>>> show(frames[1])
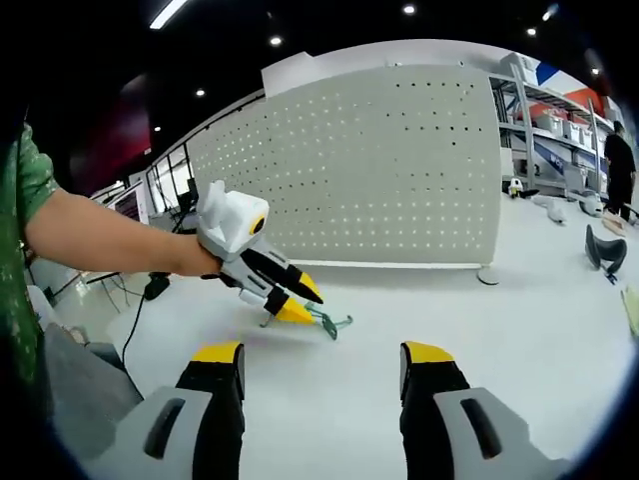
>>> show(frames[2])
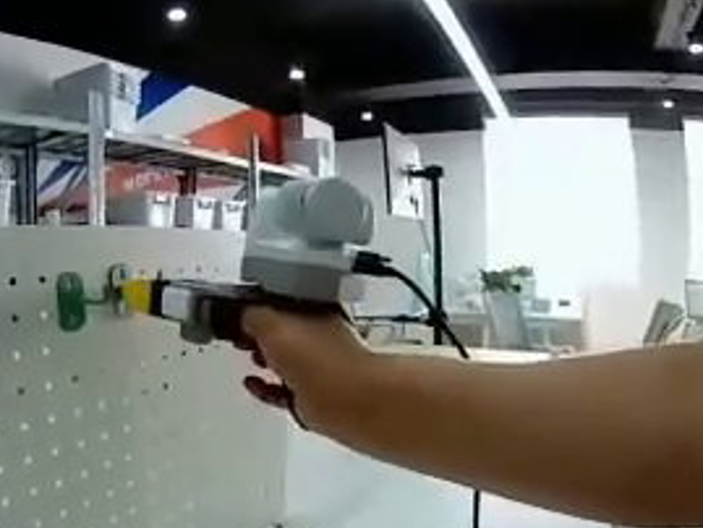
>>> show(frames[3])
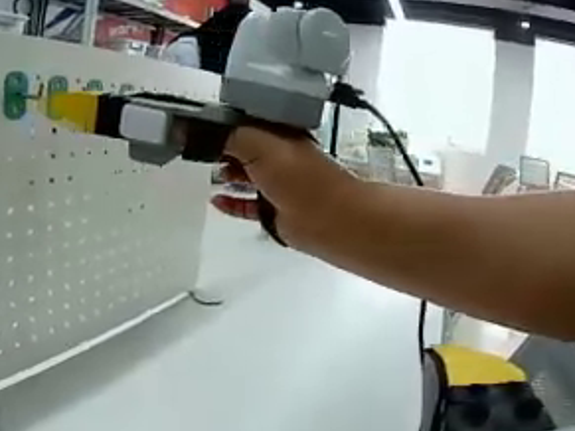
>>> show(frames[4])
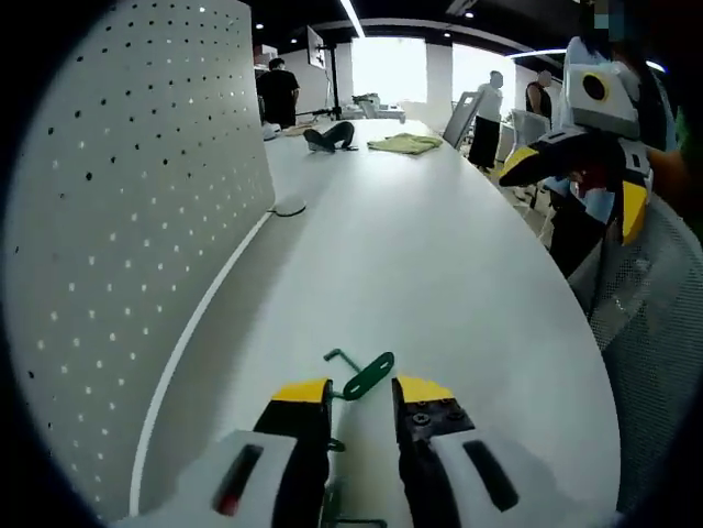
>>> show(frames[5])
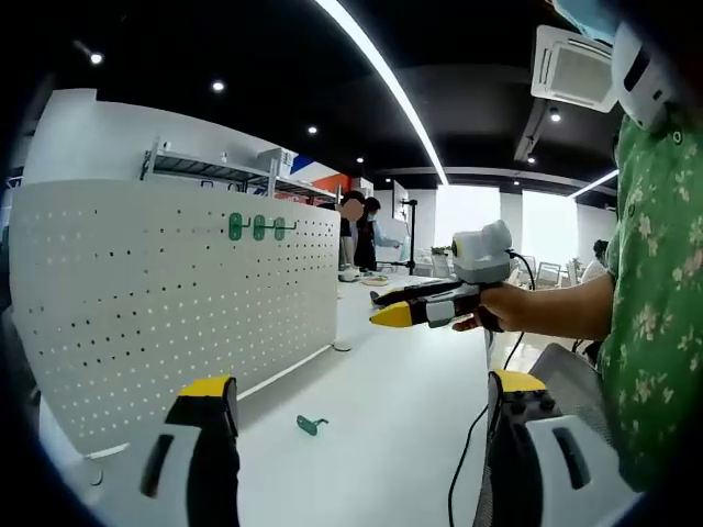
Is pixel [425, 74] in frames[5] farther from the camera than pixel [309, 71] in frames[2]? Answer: nope
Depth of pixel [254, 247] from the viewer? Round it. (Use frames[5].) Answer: approximately 37 cm
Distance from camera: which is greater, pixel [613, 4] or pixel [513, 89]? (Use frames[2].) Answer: pixel [513, 89]
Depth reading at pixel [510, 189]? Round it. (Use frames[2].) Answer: approximately 580 cm
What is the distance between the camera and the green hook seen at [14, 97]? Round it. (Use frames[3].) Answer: approximately 30 cm
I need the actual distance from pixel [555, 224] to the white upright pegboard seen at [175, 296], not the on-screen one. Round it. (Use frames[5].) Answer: approximately 661 cm
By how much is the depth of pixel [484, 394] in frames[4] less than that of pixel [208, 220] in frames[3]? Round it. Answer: 102 cm
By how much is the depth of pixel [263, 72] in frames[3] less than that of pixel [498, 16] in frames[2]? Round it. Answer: 383 cm
